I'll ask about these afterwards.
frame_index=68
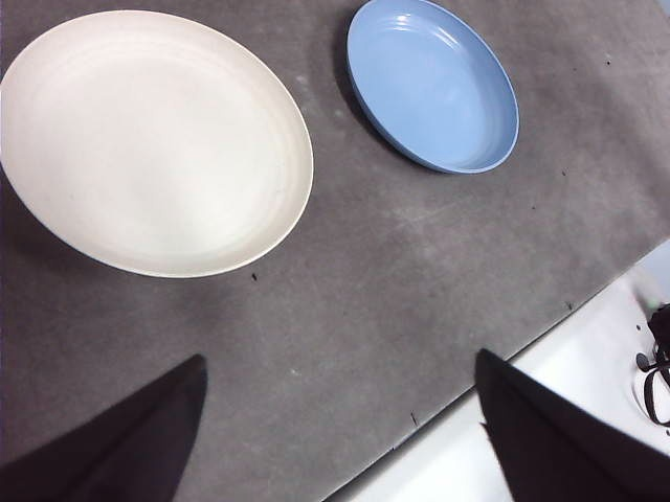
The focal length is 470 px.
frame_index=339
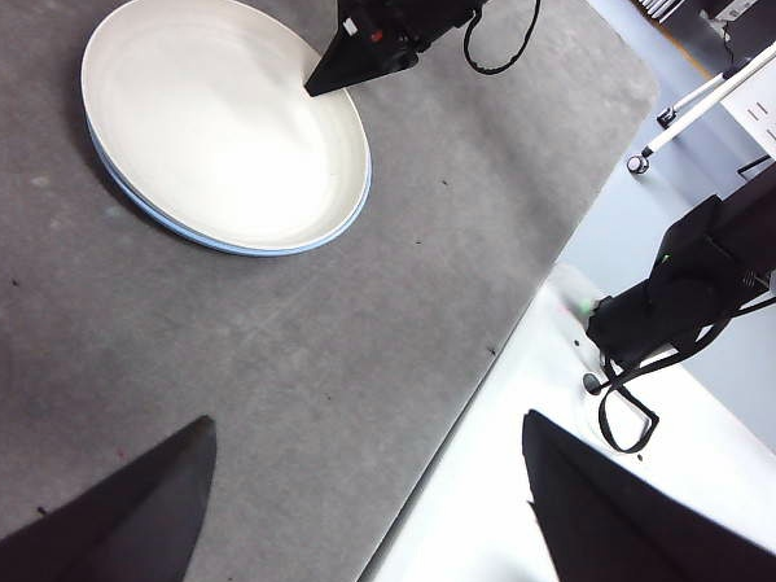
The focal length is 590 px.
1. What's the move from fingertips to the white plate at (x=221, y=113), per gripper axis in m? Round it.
Left 0.11 m; up 0.04 m; forward 0.35 m.
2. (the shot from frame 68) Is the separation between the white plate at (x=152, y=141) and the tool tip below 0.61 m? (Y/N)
Y.
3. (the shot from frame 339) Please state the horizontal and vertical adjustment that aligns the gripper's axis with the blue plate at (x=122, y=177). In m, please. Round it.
Left 0.15 m; up 0.01 m.
